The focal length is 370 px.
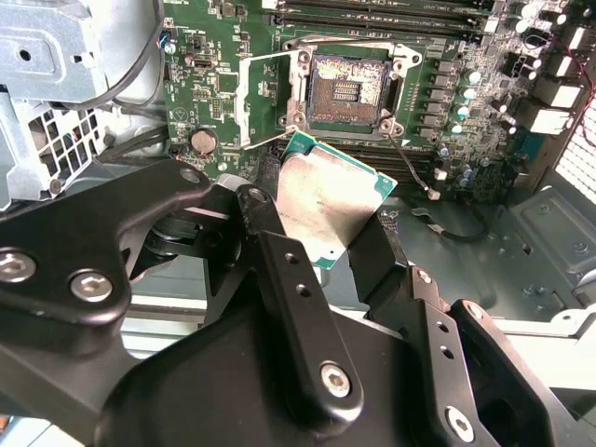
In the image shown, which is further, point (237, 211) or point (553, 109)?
point (553, 109)

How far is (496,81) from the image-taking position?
27.9 centimetres

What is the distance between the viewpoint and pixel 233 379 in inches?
2.50

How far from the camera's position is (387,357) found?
0.08 meters

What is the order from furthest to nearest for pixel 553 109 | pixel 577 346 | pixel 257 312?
pixel 553 109 → pixel 577 346 → pixel 257 312

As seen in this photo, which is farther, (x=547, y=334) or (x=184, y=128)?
(x=184, y=128)

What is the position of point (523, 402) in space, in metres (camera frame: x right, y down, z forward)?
(0.054, 0.043, 0.087)

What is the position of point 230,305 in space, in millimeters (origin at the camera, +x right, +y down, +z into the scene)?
(-17, 22, 96)

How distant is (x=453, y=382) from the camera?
7.6cm

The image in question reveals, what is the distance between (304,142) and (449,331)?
8.2cm

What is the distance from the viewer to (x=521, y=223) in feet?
0.91

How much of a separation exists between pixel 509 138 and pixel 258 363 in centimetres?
31.5

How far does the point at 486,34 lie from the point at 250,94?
177 mm

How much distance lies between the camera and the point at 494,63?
0.27 meters

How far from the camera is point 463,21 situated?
25.5 cm

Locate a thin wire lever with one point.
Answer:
[412, 167]

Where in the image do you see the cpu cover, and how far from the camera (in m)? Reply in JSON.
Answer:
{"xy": [264, 98], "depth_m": 0.291}

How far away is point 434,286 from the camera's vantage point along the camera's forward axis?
0.383 feet

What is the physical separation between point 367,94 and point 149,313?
0.22 m
